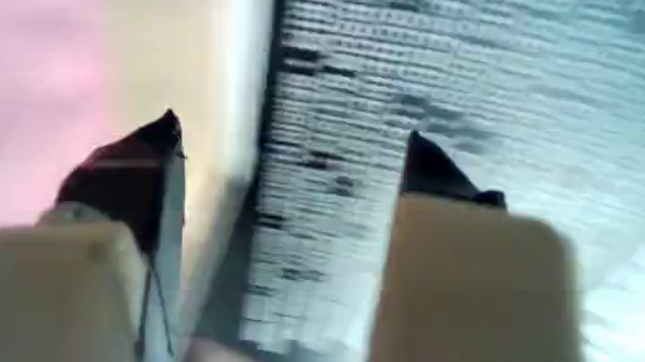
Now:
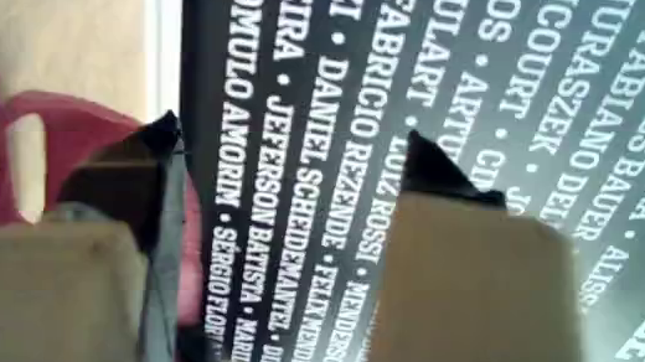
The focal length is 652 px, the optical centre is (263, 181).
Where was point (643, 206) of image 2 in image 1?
out of view
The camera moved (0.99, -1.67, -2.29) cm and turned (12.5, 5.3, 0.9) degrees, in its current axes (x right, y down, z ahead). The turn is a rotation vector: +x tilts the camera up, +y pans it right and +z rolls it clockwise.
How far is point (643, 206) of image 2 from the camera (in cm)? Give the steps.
Match in image 1: out of view, so can't triangulate
Depth by eye ≈ 68.3 cm
